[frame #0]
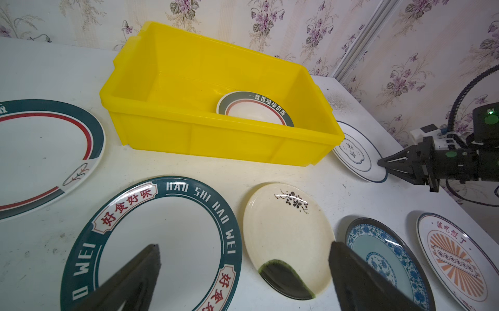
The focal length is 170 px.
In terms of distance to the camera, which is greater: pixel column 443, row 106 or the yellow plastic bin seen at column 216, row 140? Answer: pixel column 443, row 106
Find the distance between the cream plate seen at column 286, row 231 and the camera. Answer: around 0.275 m
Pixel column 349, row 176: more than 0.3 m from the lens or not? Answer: yep
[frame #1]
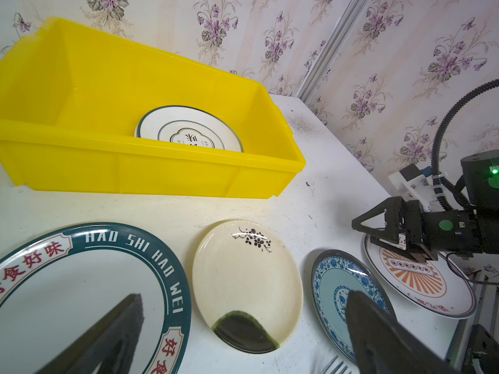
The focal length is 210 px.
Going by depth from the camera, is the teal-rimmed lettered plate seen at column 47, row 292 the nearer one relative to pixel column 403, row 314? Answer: yep
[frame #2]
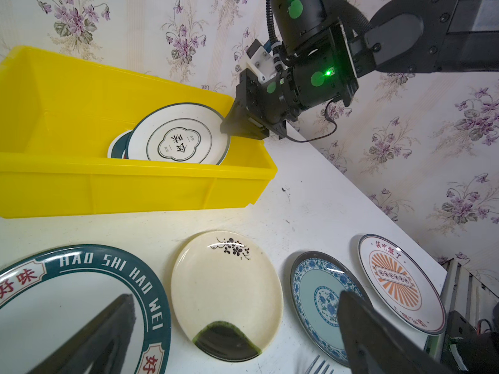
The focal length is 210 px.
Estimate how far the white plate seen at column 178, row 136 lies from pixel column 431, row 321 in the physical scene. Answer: around 0.550 m
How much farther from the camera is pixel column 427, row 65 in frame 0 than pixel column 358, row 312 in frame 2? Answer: 0.476 m
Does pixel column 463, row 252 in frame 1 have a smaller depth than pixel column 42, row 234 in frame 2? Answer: nope
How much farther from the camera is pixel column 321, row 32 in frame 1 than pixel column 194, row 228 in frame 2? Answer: 0.376 m
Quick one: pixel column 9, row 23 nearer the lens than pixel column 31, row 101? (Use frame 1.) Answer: nope
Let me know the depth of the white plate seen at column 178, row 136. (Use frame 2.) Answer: around 0.354 m
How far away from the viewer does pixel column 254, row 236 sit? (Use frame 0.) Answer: around 0.254 m
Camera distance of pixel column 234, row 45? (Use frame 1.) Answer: around 0.587 m
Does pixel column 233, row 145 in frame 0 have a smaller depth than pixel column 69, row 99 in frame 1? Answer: yep
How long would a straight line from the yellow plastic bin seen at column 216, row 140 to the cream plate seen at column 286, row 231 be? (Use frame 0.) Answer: around 0.174 m
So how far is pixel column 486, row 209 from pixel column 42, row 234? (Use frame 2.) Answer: around 0.886 m
